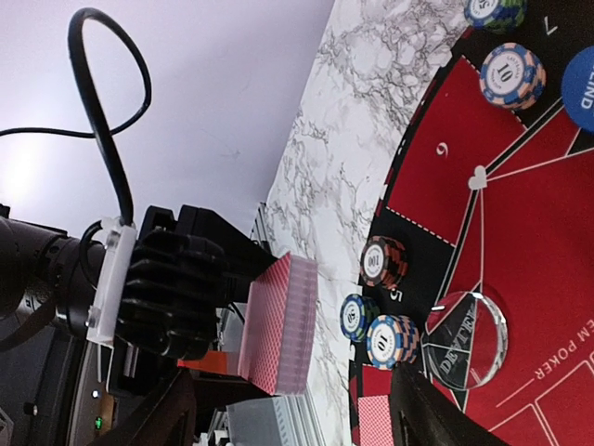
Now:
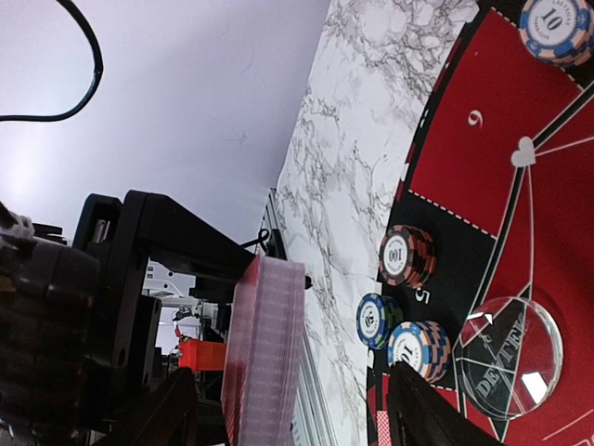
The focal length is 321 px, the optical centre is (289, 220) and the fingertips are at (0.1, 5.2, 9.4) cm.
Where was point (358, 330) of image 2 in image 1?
[341, 326]
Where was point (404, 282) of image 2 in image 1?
[380, 283]
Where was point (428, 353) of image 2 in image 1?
[400, 339]
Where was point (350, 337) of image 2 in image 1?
[334, 336]
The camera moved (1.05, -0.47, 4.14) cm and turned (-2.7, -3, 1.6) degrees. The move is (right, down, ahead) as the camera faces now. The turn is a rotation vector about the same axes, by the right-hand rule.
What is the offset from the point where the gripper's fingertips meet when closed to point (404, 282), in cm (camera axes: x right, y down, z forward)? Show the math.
In image 1: (380, 283)
Lens distortion: too large to triangulate
Depth ≈ 19.5 cm
Right of the camera ≈ 7.4 cm
Down from the camera ≈ 4.0 cm
From the fingertips = (right, down, depth) − fingertips = (7.4, 4.0, 19.5) − (0.1, 5.2, 9.4) = (7.3, -1.2, 10.1) cm
Between the fingers? no
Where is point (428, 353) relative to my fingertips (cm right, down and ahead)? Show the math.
In image 1: (400, 339)
Lens distortion: too large to triangulate
Depth ≈ 15.4 cm
Right of the camera ≈ 7.6 cm
Down from the camera ≈ 7.2 cm
From the fingertips = (right, down, depth) − fingertips = (7.6, 7.2, 15.4) − (0.1, 5.2, 9.4) = (7.5, 2.0, 6.0) cm
Between the fingers? no
